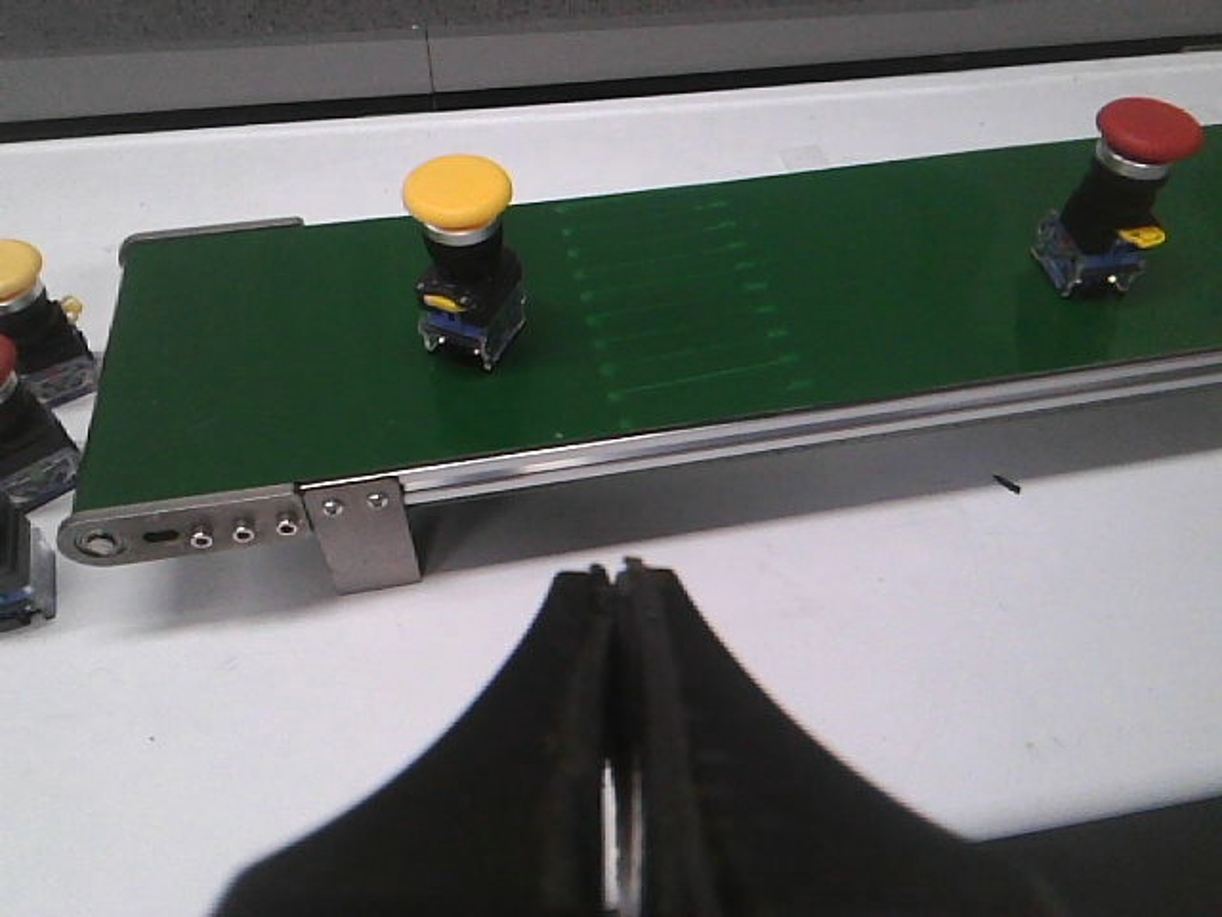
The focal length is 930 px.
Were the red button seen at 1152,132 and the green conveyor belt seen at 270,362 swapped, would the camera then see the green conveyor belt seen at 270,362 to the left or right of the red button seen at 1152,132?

right

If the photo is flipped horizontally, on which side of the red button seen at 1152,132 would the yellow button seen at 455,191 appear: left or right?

right

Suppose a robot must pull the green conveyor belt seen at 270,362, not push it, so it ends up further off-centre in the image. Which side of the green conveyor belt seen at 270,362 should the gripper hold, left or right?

left

